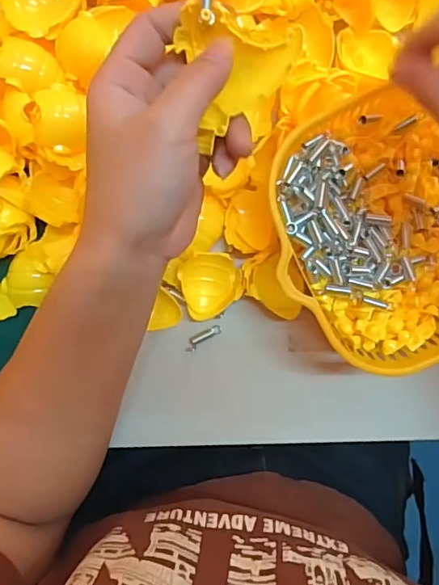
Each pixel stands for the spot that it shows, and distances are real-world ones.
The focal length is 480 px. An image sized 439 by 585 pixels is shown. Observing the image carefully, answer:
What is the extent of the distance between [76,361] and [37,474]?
0.229 ft

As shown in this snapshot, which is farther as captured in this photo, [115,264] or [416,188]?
[416,188]

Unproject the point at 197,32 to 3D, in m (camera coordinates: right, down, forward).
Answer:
(-0.010, -0.125, 0.224)

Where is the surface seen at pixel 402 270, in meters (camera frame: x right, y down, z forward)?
(0.116, -0.014, 0.300)

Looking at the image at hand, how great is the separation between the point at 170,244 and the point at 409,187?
17.7 centimetres

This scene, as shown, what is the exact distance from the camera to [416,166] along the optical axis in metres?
0.316

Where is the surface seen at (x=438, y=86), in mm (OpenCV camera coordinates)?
(99, -93, 208)

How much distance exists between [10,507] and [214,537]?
0.382ft

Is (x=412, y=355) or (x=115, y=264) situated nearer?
(x=115, y=264)

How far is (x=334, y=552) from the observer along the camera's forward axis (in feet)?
0.948

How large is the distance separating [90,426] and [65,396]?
0.097 ft

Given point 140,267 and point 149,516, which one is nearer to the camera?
point 140,267

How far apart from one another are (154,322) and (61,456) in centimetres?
10.6

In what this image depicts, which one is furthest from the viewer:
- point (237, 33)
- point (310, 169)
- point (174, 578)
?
point (310, 169)

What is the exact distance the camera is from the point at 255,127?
339 mm

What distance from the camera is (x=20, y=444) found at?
26.7 centimetres

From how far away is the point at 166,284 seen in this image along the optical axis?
13.23 inches

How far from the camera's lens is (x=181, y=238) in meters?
0.248

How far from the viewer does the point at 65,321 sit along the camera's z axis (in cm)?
24.4

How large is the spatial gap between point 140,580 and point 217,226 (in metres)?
0.208

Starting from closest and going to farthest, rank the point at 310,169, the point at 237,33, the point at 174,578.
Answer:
1. the point at 237,33
2. the point at 174,578
3. the point at 310,169

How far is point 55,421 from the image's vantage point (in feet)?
0.870

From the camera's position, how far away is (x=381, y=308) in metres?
0.300
